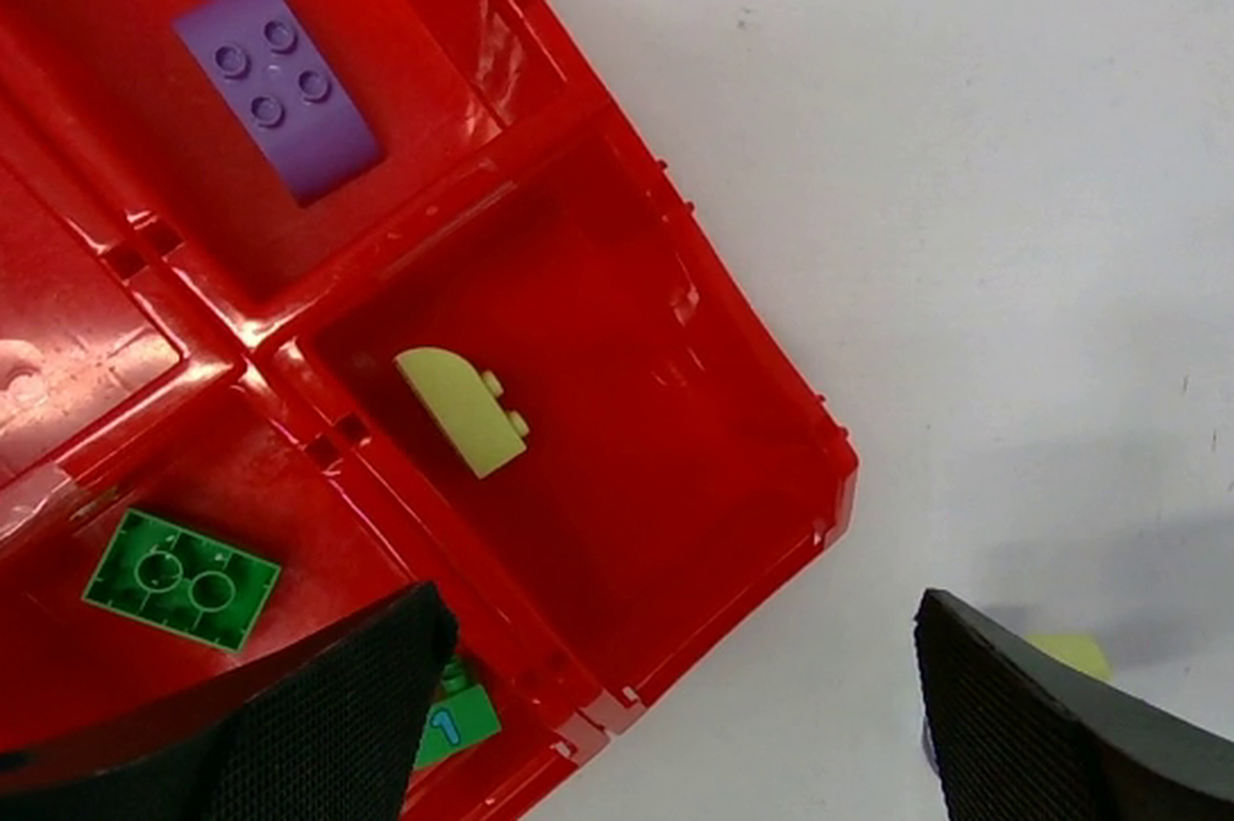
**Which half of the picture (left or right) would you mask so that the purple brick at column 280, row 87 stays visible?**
right

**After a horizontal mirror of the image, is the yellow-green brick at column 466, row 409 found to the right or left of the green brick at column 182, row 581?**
left

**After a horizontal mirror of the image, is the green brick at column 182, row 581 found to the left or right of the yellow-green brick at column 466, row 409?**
right

